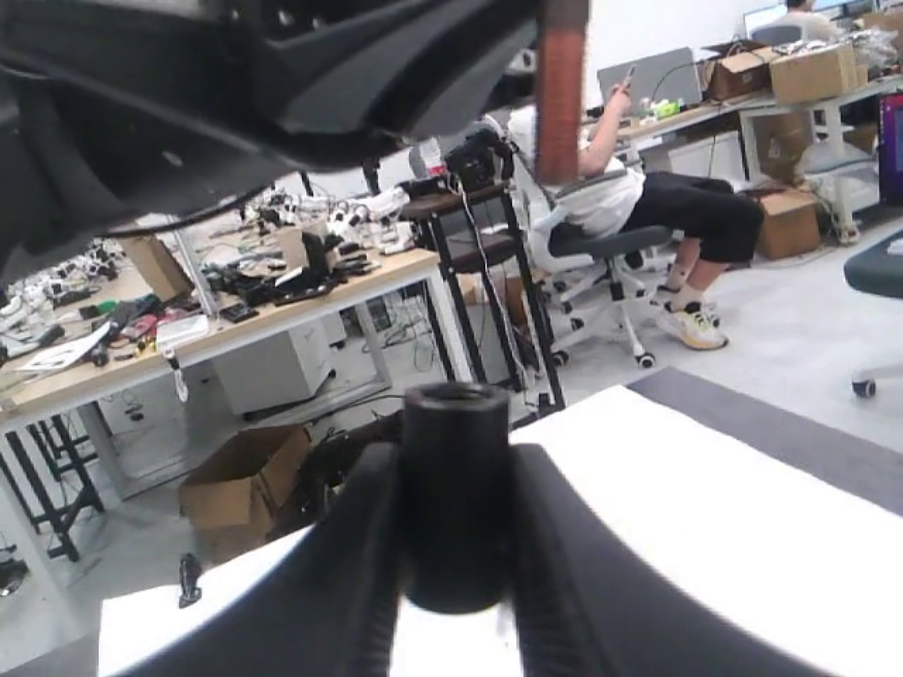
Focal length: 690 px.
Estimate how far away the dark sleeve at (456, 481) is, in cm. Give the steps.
Physical span ≈ 3.4 cm
Edge pixels: (456, 382), (456, 614)
Span in pixels = 614 - 382 = 232 px
Depth = focal length × physical span / span in pixels = 690 × 3.4 / 232 = 10.1 cm
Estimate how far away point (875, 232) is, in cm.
305.9
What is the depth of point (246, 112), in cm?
16.1
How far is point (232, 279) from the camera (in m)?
2.037
